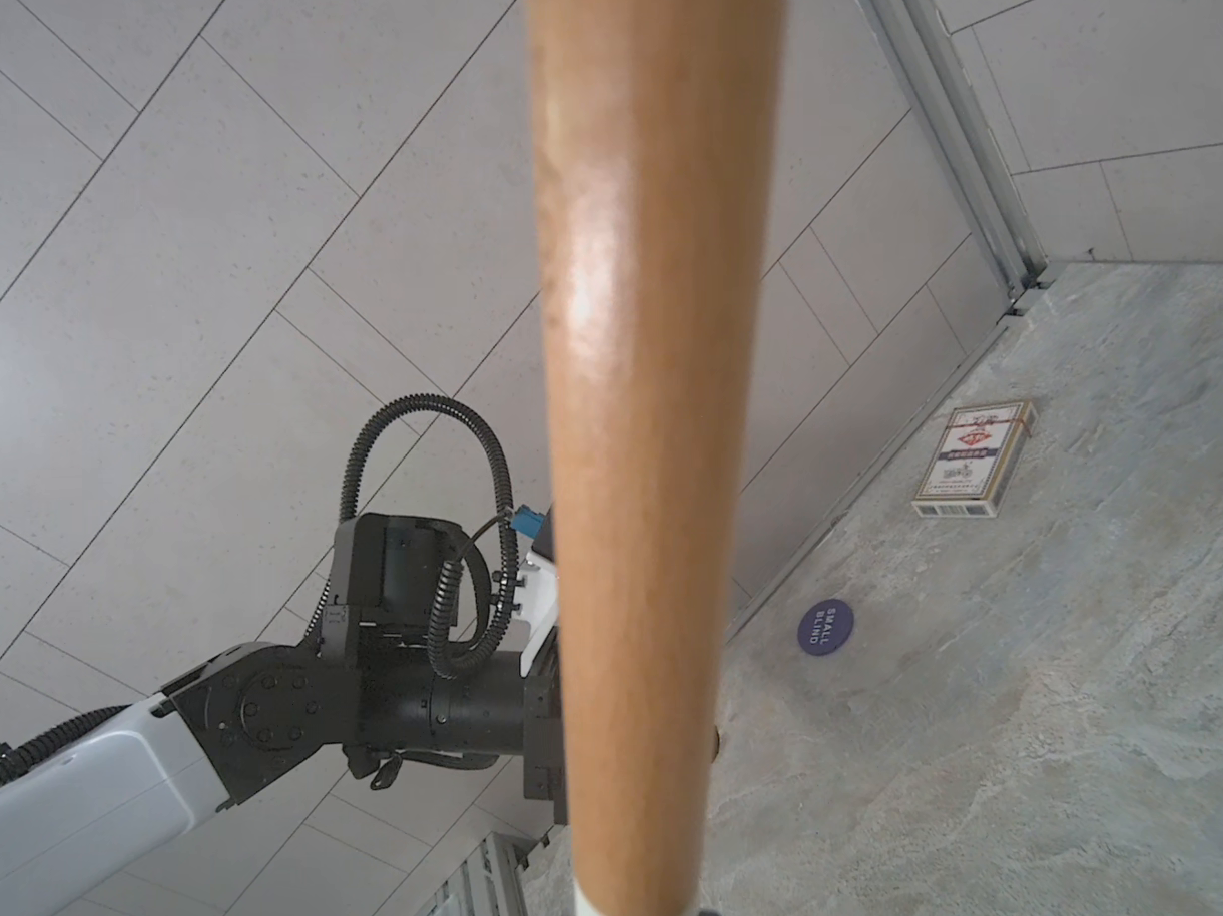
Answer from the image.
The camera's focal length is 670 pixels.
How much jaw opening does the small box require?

56 mm

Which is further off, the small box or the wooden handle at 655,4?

The small box

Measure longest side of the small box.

92 mm

